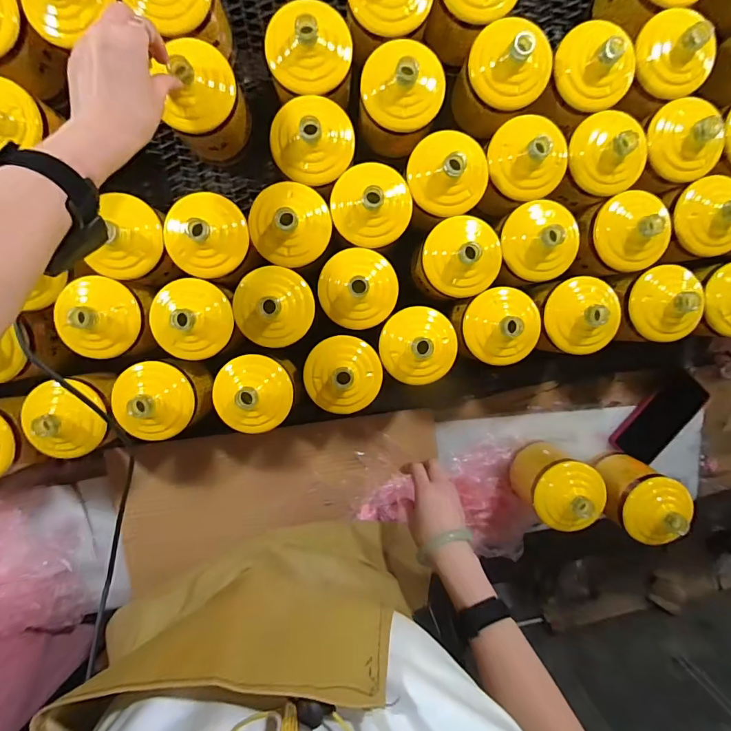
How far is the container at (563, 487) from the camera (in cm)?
61.8
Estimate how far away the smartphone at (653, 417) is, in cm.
68.8
